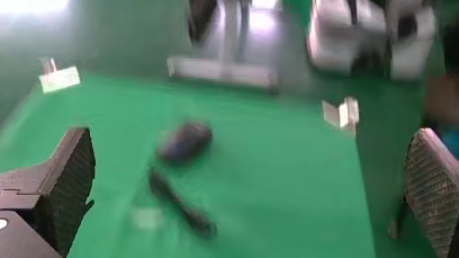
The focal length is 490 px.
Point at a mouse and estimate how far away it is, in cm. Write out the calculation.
Pixel: (188, 140)
Edge pixels: (160, 160), (209, 127)
Span in the image = √((209 − 160)² + (160 − 127)²) = 59 px
Real span ≈ 8.0 cm
Depth = focal length × real span / span in the image = 490 × 8.0 / 59 = 66.4 cm
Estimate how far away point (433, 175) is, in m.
0.138
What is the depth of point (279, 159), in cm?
65.9
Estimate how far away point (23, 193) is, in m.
0.119
